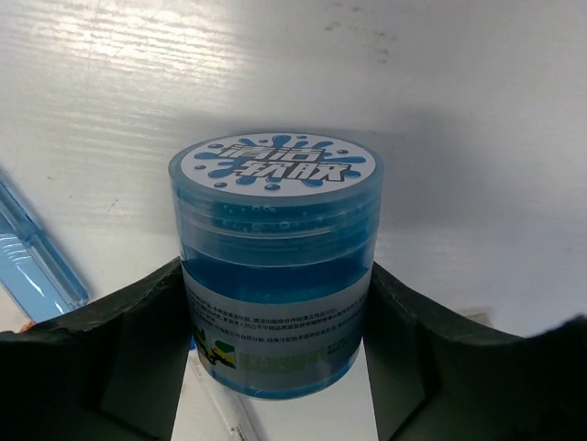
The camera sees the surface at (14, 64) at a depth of 13 centimetres.
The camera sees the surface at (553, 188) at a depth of 16 centimetres.
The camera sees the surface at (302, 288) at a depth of 10 centimetres.
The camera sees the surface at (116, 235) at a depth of 16 centimetres.
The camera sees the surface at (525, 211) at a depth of 17 centimetres.
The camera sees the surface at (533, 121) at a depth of 15 centimetres.
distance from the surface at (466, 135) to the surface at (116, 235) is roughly 16 centimetres
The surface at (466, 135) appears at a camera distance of 15 centimetres.
